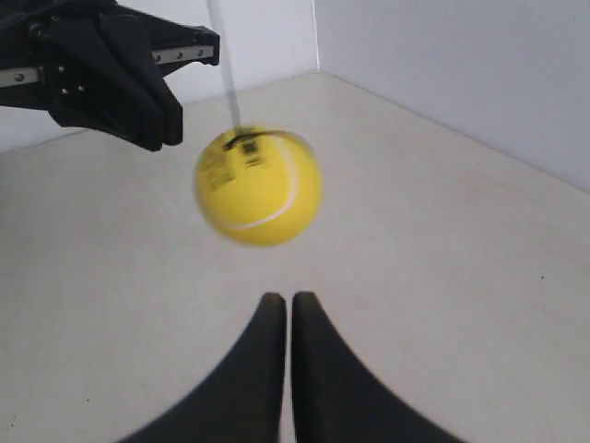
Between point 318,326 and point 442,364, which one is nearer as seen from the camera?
point 318,326

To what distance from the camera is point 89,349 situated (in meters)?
0.377

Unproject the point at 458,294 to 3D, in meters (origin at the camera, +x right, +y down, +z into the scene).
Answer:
(0.140, 0.078, 0.387)

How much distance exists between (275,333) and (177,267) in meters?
0.386

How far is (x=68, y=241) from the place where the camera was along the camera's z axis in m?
0.523

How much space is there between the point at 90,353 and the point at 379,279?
25.2 centimetres

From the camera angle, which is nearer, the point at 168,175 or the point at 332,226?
the point at 332,226

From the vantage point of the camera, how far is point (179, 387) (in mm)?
335

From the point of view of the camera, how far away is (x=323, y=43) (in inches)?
37.56

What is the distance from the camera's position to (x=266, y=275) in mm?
434

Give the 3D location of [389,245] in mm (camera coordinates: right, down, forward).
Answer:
(96, 43, 456)

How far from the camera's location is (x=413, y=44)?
69.9 centimetres

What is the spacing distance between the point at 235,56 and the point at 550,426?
81.2 centimetres

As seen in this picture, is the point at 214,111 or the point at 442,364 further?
the point at 214,111

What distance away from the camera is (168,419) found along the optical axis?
64 mm

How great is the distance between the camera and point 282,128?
75.6 centimetres

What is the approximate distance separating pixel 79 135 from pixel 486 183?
0.680m

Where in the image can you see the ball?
(257,185)
